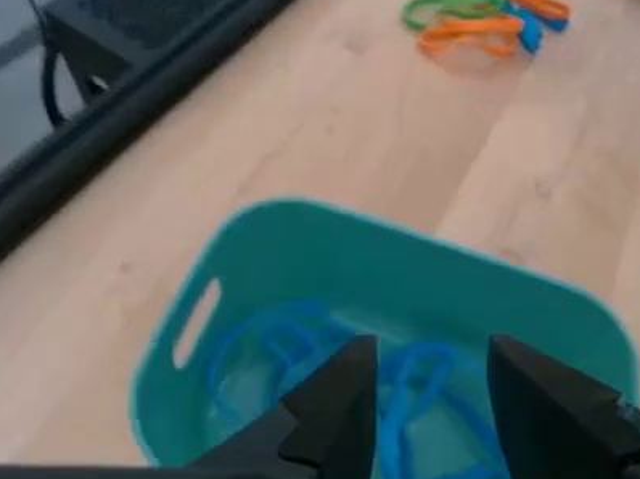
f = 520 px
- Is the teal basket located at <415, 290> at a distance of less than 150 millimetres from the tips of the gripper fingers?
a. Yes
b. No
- a
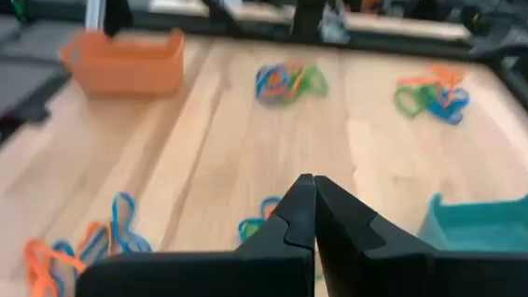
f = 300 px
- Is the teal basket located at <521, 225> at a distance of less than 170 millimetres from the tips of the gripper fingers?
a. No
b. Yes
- a
